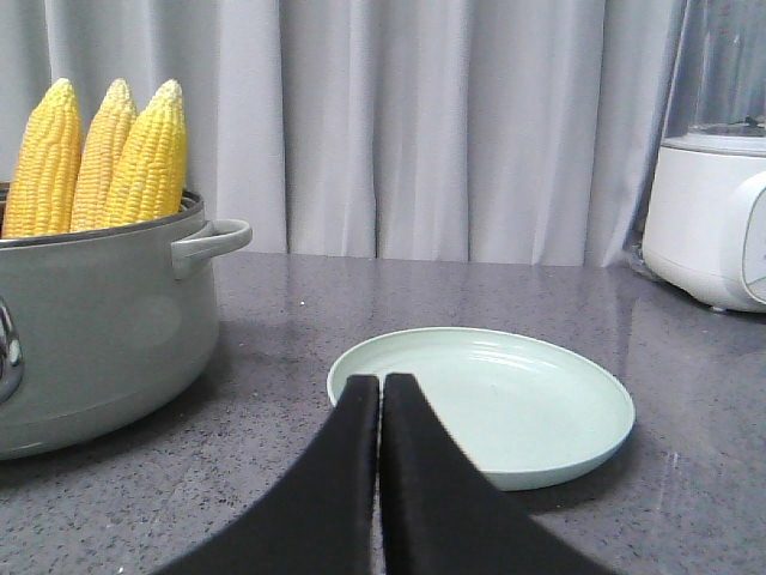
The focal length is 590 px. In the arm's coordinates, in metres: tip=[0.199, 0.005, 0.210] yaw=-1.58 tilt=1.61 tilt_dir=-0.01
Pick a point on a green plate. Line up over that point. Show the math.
Green plate: at (527, 406)
Where the gripper would land: below the picture
Gap right in the picture ≈ 0.106 m
Gap up in the picture ≈ 0.253 m
Picture right, in the arm's axes = (cos(yaw), sin(yaw)) = (cos(-1.58), sin(-1.58)) = (-0.009, -1.000)
Picture up, in the arm's axes = (-sin(yaw), cos(yaw)) = (1.000, -0.009)
Move = gap right * picture right + gap up * picture up = 0.106 * (-0.009, -1.000) + 0.253 * (1.000, -0.009) = (0.252, -0.108) m
Goal = tip + move = (0.199, 0.005) + (0.252, -0.108) = (0.451, -0.103) m
Distance to move = sqrt(0.252^2 + (-0.108)^2) = 0.274 m
Lined up before the move (within 0.02 m)? 0.274 >= 0.02, so no
